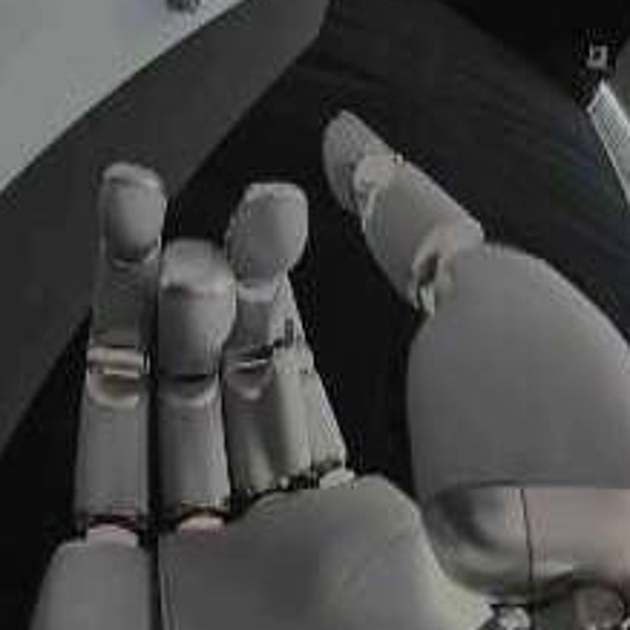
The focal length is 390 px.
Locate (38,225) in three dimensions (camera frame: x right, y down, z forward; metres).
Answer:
(-0.191, -0.043, 0.230)

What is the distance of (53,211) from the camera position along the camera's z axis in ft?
0.79

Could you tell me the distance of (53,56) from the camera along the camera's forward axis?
16.5 centimetres

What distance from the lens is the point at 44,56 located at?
159 mm

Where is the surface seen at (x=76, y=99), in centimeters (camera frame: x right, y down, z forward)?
(-14.7, -9.9, 19.7)

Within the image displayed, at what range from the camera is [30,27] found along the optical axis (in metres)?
0.14

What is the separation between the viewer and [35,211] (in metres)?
0.22

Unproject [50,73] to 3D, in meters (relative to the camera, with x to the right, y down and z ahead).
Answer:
(-0.147, -0.099, 0.169)

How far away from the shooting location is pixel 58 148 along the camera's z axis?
22.1cm

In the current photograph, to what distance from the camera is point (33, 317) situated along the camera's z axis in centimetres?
25.4

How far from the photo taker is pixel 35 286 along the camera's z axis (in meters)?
0.25

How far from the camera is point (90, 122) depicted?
0.789ft
